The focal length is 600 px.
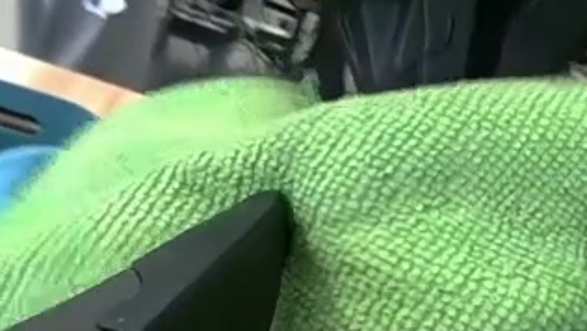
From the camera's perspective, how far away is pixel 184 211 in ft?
0.350

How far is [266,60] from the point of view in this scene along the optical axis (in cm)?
278.1

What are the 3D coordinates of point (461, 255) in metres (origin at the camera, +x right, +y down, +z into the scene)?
(0.028, 0.015, 0.099)

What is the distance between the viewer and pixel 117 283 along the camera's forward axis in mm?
75

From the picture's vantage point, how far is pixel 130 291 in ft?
0.240

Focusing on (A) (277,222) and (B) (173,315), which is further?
(A) (277,222)

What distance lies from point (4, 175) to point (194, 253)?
0.422 meters

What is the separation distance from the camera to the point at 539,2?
0.146 m

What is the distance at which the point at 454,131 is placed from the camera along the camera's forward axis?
98 millimetres

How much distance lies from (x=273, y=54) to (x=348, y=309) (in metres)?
2.720

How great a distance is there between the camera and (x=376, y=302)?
10.1 centimetres

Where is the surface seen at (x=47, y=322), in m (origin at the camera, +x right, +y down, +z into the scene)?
(-0.024, 0.016, 0.067)

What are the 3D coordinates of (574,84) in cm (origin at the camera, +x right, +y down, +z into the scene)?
(5.1, -1.4, 10.1)

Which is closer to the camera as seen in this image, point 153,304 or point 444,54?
point 153,304

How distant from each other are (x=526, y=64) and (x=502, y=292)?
7.7cm

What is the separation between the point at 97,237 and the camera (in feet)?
0.349

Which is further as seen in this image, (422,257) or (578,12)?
(578,12)

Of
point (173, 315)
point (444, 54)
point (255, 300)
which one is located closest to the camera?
point (173, 315)

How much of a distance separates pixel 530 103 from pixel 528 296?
0.106ft

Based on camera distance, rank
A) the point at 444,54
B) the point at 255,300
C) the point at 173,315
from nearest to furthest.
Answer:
the point at 173,315
the point at 255,300
the point at 444,54

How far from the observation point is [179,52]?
2.733m
